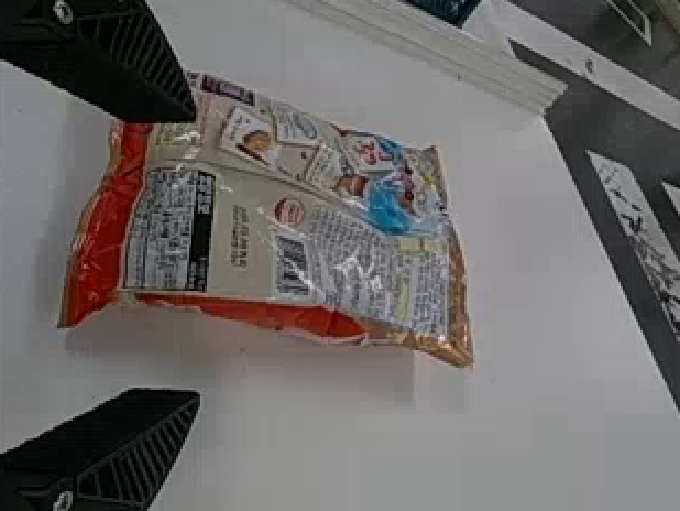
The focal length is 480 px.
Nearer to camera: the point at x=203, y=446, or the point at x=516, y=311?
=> It looks like the point at x=203, y=446 is nearer.
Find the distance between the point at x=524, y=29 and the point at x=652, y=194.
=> Somewhere around 135.4 centimeters.
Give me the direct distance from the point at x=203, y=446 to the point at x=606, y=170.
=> Around 278.6 centimeters, point to point.
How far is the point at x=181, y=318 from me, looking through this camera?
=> I'd estimate 25.0 centimeters.
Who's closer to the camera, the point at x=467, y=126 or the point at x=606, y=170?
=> Looks like the point at x=467, y=126.
